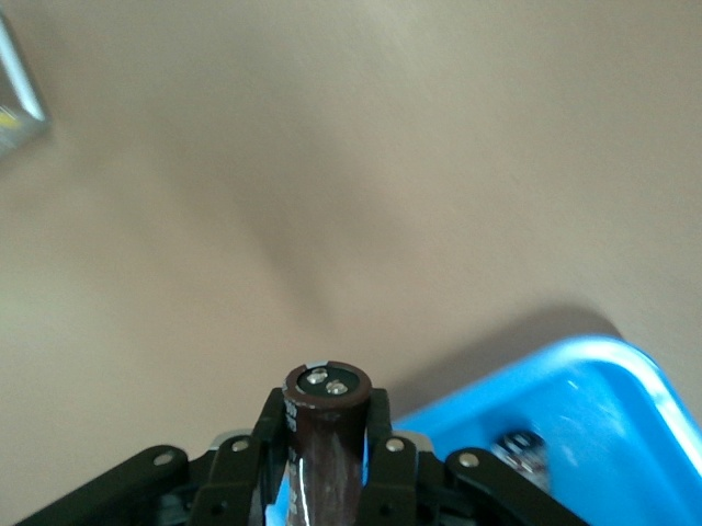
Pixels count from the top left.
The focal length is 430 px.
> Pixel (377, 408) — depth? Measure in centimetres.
Depth: 14.4 centimetres.
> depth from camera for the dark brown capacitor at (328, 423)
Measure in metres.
It's about 0.132 metres away.
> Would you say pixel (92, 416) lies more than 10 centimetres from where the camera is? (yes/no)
Yes.
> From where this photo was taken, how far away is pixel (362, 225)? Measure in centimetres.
Its depth is about 27.2 centimetres.
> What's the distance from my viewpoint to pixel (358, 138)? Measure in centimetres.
Roughly 26.4 centimetres from the viewpoint.
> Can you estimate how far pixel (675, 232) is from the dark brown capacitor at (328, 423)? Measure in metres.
Approximately 0.221 metres.
